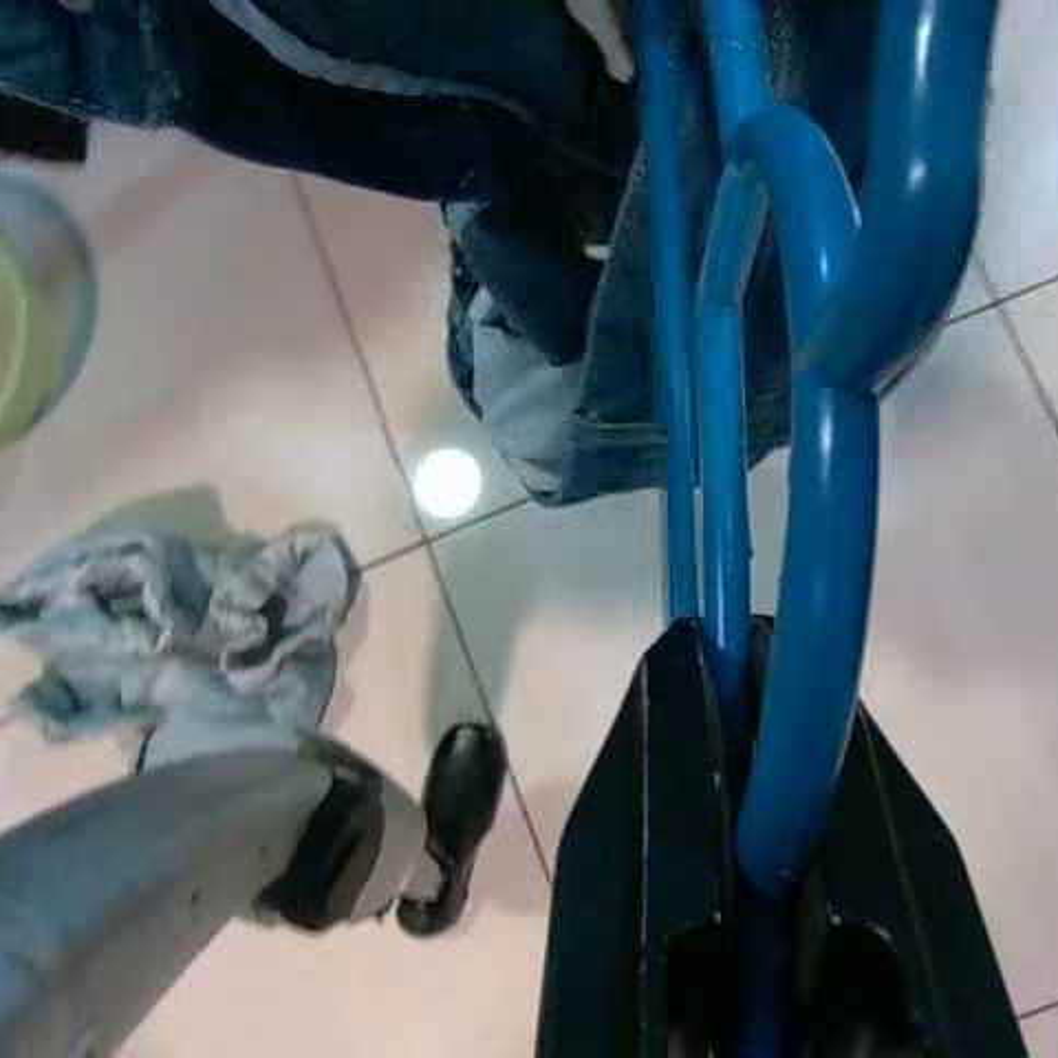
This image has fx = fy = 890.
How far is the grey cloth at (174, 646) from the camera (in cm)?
79.8
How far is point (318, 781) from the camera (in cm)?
45.0
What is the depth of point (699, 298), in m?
0.115
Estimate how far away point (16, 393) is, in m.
0.863
